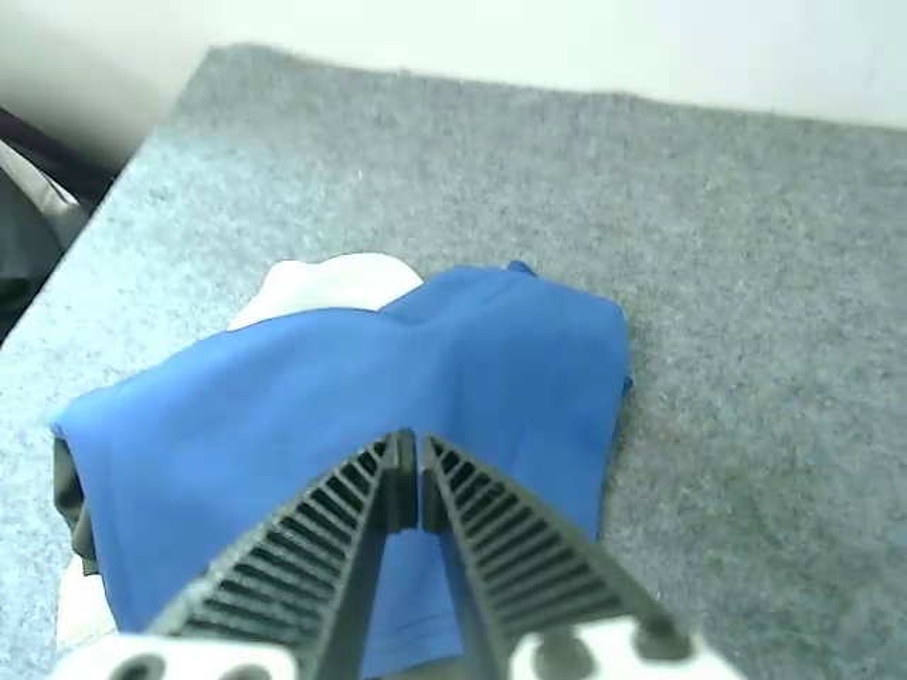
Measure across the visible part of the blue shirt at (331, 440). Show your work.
Physical size ≈ 25.2 cm
Endpoints: (85, 492), (629, 379)
Size in pixels = sqrt((629 - 85)^2 + (492 - 379)^2) = 556 px
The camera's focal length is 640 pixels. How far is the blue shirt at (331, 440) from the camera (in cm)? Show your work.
Distance from the camera = focal length * physical size / size in pixels = 640 * 25.2 / 556 = 29.0 cm
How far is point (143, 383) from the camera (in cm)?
28.9
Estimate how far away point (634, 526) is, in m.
0.345
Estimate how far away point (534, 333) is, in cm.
30.6
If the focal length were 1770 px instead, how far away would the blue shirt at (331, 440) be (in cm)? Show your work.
Distance from the camera = focal length * physical size / size in pixels = 1770 * 25.2 / 556 = 80.2 cm
